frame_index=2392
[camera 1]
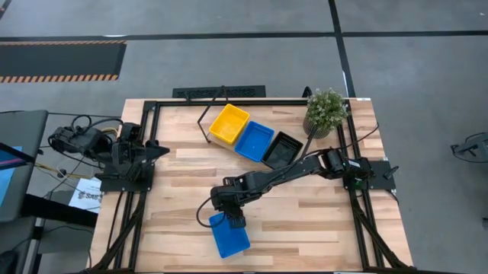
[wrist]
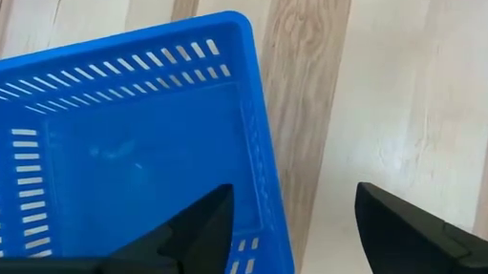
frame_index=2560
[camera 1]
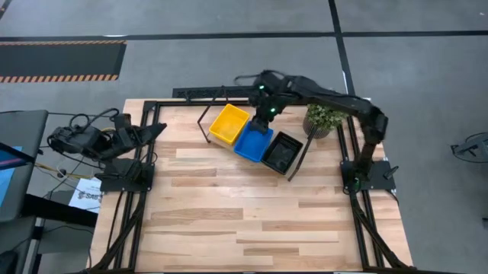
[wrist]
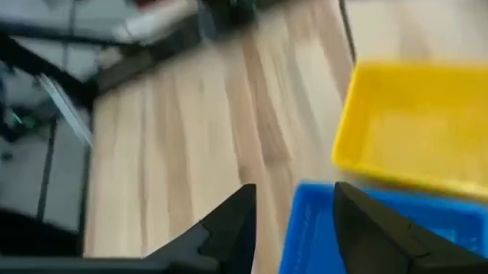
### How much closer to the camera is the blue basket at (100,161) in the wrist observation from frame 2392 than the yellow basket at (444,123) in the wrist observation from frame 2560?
4.5 inches

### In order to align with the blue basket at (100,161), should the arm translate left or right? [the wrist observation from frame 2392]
Left

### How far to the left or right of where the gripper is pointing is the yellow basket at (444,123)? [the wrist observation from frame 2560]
Right: 6.4 inches

